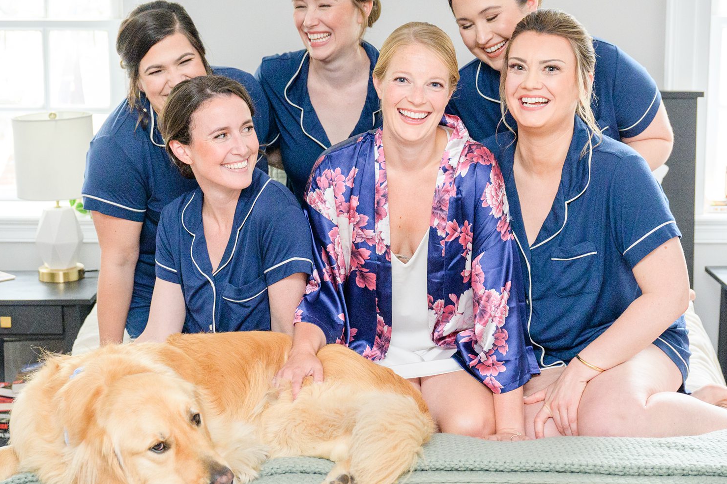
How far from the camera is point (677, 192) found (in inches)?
117

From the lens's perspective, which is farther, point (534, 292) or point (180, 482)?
point (534, 292)

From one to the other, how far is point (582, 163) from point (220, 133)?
85 cm

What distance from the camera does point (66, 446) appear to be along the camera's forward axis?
1.51 meters

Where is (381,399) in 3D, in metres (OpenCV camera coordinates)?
(0.03, 0.29, 1.62)

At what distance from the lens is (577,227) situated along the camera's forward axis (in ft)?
6.57

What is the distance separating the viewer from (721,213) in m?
3.24

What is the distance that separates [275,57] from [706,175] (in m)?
1.73

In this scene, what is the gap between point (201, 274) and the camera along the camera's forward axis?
2102 mm

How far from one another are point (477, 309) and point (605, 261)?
34 cm

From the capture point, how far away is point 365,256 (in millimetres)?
2032

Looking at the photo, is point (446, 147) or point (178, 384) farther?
point (446, 147)

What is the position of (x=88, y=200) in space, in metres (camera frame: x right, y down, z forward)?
(-0.75, -0.11, 2.31)

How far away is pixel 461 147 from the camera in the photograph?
2014 mm

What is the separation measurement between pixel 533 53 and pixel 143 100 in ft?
3.52

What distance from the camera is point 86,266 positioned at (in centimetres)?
321

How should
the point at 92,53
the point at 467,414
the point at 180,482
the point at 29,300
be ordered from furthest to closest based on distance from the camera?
the point at 92,53, the point at 29,300, the point at 467,414, the point at 180,482

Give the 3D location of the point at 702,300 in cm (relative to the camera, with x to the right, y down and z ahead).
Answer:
(126, 22, 320)

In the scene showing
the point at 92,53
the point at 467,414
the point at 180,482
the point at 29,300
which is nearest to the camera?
the point at 180,482

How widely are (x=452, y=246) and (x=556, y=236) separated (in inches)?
9.8

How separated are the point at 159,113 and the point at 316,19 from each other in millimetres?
508

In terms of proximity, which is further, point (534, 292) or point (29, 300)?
point (29, 300)

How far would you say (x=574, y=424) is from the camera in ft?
6.27
